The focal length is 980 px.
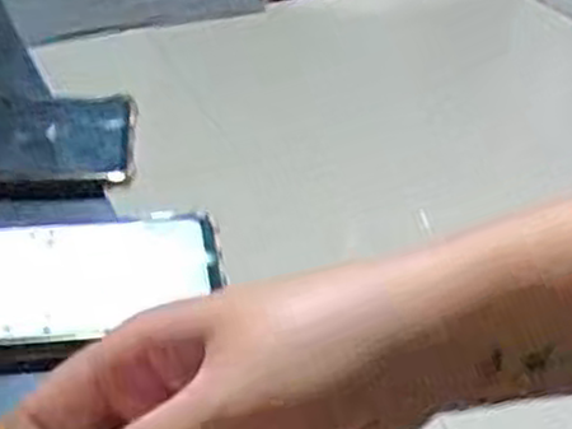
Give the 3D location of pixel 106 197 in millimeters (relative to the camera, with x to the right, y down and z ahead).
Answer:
(-92, -8, 496)

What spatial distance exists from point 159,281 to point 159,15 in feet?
7.201

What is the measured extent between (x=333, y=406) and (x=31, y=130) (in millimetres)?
311

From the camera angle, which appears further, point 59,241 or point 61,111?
point 61,111

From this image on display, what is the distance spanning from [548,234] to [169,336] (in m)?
0.119

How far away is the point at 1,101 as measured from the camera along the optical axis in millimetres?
539

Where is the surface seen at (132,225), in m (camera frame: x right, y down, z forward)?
(-0.073, 0.005, 0.464)

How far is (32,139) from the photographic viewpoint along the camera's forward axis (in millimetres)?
515

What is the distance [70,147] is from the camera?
51.0 cm

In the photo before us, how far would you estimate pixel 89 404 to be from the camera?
0.279 meters

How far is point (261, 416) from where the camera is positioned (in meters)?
0.254

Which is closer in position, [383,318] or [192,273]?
[383,318]

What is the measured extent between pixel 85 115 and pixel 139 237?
0.100 meters

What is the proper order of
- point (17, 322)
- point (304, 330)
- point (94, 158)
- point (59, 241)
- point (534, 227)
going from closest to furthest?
point (304, 330) < point (534, 227) < point (17, 322) < point (59, 241) < point (94, 158)

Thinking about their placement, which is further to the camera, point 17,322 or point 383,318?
point 17,322

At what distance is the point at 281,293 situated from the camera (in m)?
0.279

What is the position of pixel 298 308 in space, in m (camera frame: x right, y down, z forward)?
(0.003, 0.026, 0.275)

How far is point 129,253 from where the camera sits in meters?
0.461

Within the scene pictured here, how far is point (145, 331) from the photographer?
27.8 cm

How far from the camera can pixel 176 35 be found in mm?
2384

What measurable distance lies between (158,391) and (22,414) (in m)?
0.040

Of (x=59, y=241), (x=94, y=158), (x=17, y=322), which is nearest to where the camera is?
(x=17, y=322)

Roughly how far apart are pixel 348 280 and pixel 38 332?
178mm
